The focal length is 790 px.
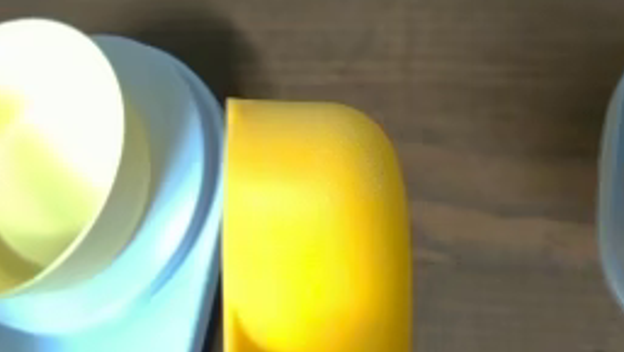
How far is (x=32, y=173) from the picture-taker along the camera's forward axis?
0.345 m

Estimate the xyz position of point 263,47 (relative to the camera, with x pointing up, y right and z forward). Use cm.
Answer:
(6.1, -2.5, 38.6)

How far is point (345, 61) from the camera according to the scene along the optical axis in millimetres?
371

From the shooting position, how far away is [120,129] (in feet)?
0.957

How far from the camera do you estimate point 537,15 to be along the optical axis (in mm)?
352

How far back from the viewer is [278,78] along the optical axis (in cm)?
37.7

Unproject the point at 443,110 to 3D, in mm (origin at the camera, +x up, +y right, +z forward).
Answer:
(27, 54, 349)

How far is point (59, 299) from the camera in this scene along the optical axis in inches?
12.68

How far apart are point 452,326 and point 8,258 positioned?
193 mm

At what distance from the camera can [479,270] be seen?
1.050ft

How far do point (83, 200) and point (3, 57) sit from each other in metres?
0.070

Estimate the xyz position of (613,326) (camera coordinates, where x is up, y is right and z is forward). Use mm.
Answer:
(-56, 109, 299)

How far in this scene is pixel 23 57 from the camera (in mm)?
330

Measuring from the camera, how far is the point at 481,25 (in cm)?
35.8

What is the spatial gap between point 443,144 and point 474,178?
0.021 metres
